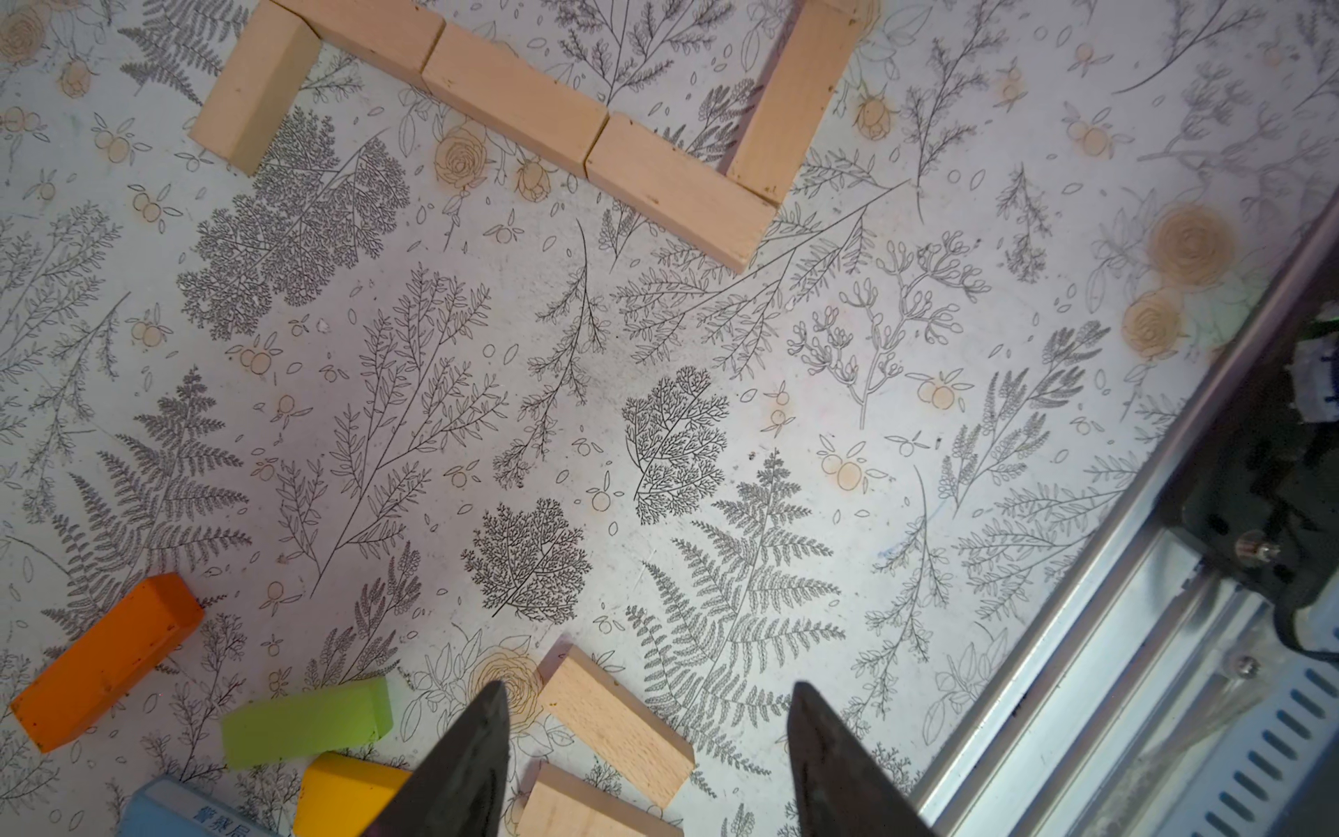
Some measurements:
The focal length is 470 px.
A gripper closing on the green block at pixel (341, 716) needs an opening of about 27 mm.
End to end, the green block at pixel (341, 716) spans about 80 mm.
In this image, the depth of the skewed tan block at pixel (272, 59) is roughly 225 mm.
